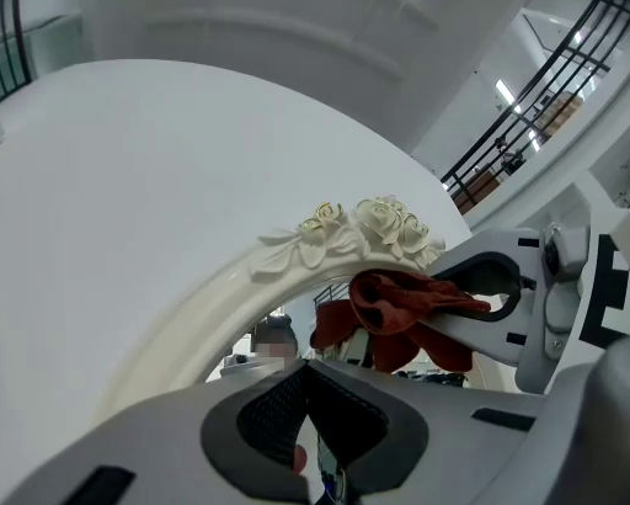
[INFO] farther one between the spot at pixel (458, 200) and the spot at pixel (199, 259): spot at pixel (458, 200)
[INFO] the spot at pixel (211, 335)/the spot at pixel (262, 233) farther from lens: spot at pixel (262, 233)
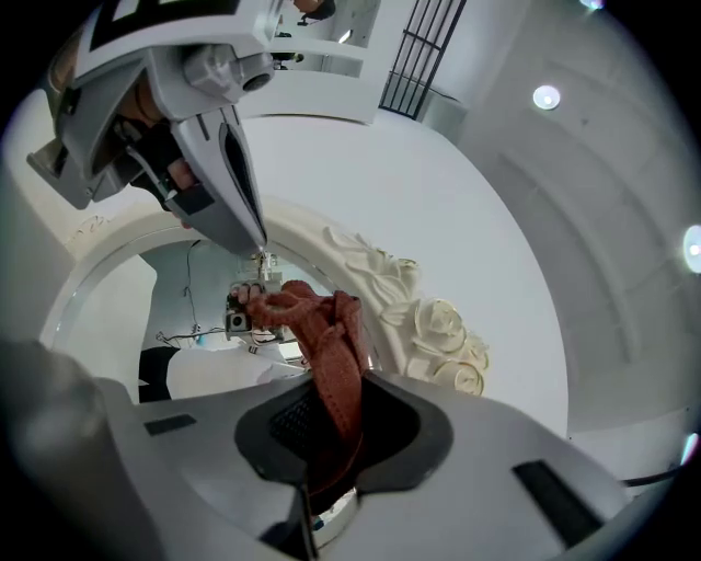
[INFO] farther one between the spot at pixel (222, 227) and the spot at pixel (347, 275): spot at pixel (347, 275)
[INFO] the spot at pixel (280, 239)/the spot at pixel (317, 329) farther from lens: spot at pixel (280, 239)
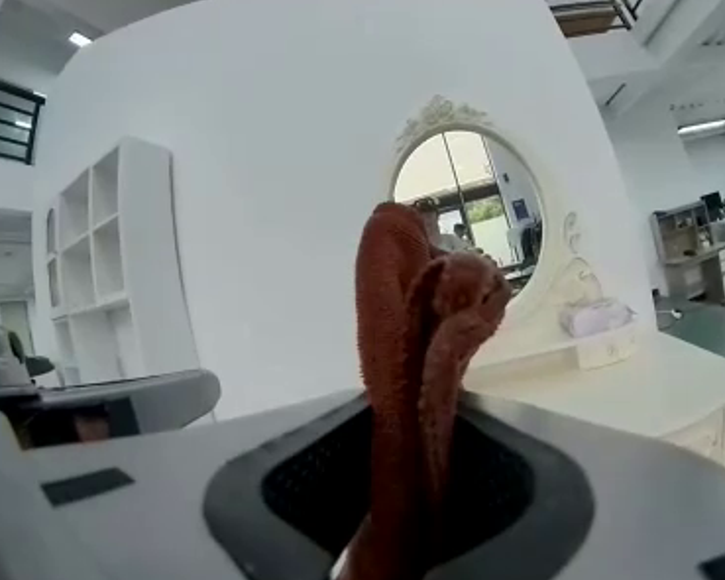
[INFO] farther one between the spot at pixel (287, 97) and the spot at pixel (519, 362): spot at pixel (287, 97)
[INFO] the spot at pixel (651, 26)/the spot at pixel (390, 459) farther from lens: spot at pixel (651, 26)
